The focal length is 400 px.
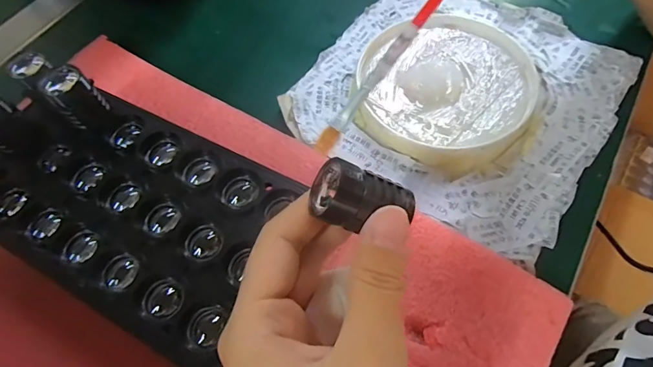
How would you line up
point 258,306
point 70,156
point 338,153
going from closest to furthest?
point 258,306
point 70,156
point 338,153

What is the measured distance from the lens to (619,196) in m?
0.67

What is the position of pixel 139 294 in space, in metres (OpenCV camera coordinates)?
(-0.087, 0.052, 0.186)

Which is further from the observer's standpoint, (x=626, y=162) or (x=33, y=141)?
(x=626, y=162)

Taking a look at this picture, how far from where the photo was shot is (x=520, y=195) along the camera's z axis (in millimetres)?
246

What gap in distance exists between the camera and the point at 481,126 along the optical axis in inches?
10.14

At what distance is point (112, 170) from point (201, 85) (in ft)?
0.42

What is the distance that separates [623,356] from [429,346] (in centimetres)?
17.2

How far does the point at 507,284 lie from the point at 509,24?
211 mm

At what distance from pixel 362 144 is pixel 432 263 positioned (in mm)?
93

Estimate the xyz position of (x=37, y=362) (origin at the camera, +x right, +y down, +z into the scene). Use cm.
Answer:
(-14.9, 9.2, 20.7)

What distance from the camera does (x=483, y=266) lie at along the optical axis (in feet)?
0.71

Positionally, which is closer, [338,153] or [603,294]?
[338,153]

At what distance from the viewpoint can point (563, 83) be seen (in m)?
0.28

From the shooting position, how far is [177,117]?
0.925 ft

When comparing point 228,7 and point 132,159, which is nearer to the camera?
point 132,159

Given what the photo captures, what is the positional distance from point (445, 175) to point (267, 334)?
0.539ft

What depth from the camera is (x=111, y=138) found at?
228 mm

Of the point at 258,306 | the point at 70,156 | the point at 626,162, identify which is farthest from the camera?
the point at 626,162

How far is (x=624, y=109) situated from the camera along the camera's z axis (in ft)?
0.90

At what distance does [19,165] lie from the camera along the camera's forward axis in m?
0.23

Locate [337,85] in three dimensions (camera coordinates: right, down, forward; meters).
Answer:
(0.008, -0.073, 0.298)

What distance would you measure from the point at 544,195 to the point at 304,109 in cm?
16.5
